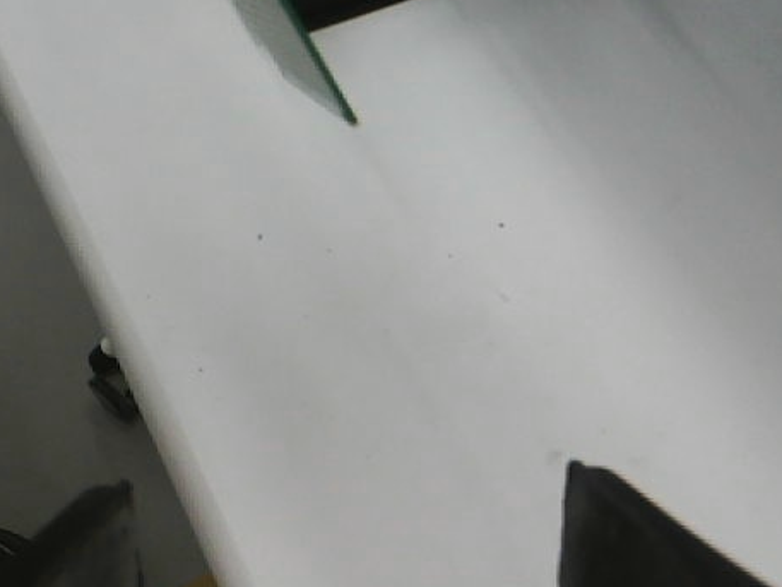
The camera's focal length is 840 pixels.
Give the lateral move that would center the gripper on the perforated green board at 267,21. Measure in m.
Answer:
Estimate: 0.026 m left.
If we only count the gripper's forward direction, how far is the perforated green board from the fingertips? Measure in m.
Answer:
The perforated green board: 0.232 m.
I'd like to know the vertical offset, gripper frame, from my fingers' line to the perforated green board. Measure in m.
Answer:
Shift 0.062 m up to line up.
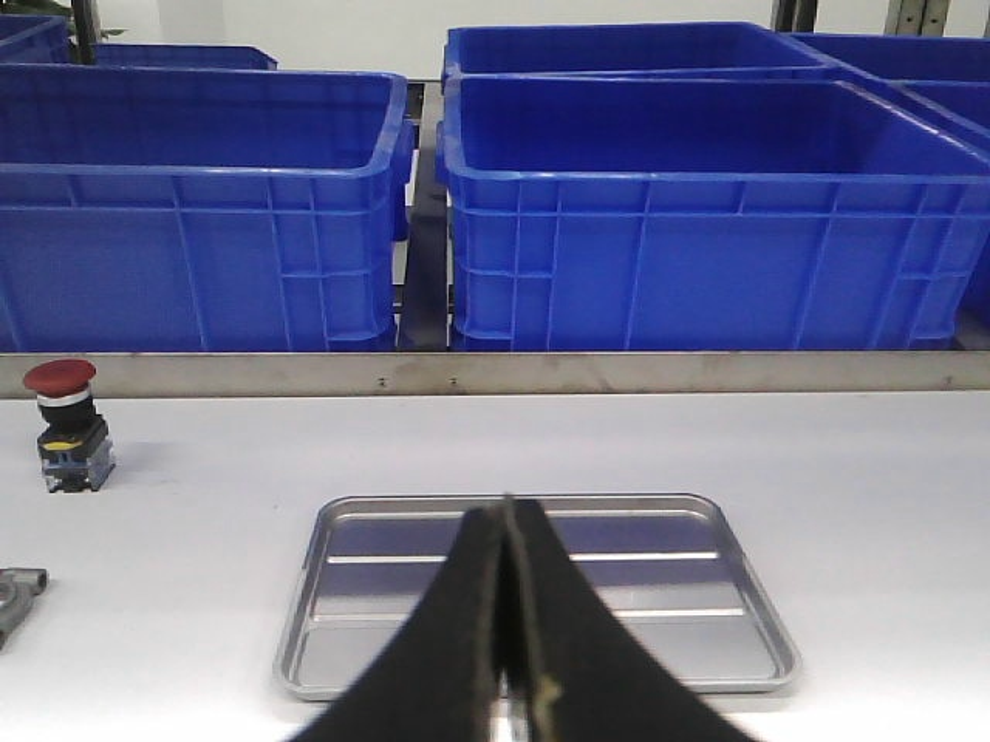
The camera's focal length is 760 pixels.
Give the lateral move that would center the gripper on the tray at 661,555. Measure in m.
Answer:
Estimate: 0.090 m right.
If we only count the gripper's forward direction, how far is the tray at 661,555 from the fingertips? Measure in m.
Answer:
The tray at 661,555: 0.251 m.
